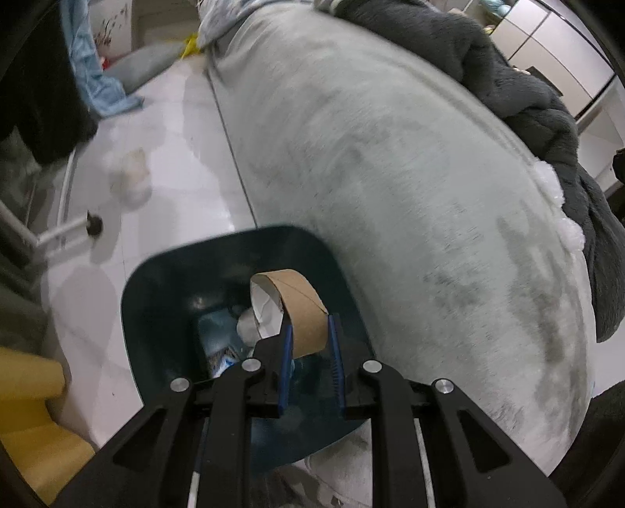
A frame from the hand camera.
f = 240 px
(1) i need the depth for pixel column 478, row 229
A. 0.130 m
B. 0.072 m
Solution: A. 0.130 m
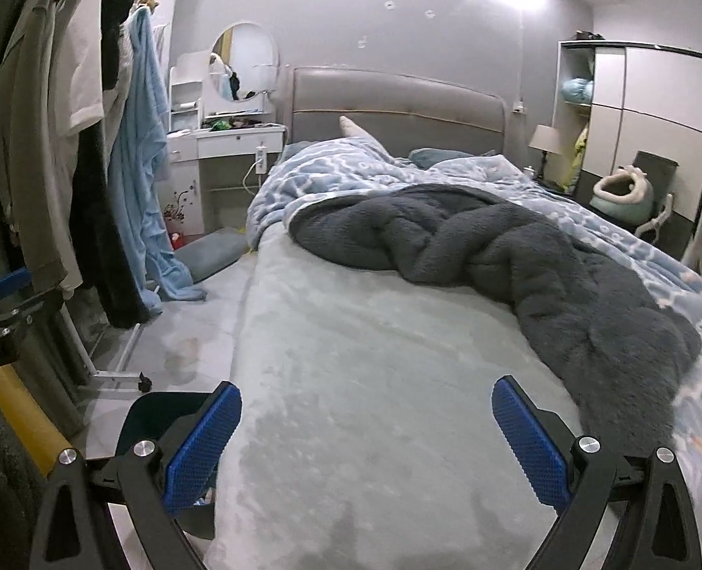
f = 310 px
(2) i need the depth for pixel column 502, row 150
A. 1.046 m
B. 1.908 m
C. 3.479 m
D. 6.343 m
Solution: B. 1.908 m
